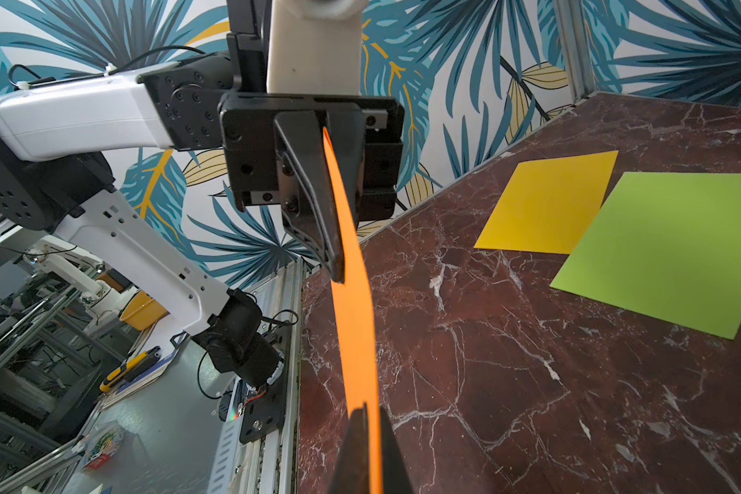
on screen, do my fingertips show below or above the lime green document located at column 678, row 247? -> below
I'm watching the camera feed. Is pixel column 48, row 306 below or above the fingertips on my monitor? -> above
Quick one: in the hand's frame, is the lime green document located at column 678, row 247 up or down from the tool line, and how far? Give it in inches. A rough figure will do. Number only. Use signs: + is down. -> 3
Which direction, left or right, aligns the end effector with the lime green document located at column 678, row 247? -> right
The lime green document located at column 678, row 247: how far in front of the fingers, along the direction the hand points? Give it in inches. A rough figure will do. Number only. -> 9
